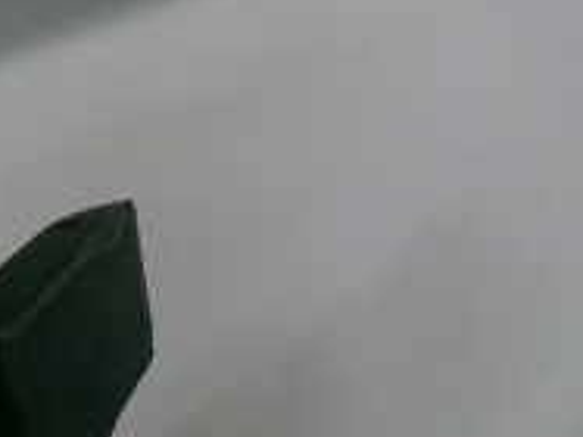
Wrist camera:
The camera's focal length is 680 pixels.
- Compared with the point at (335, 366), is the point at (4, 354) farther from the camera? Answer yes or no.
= no
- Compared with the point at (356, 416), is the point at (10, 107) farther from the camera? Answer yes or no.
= yes
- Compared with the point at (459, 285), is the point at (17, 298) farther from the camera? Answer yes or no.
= no
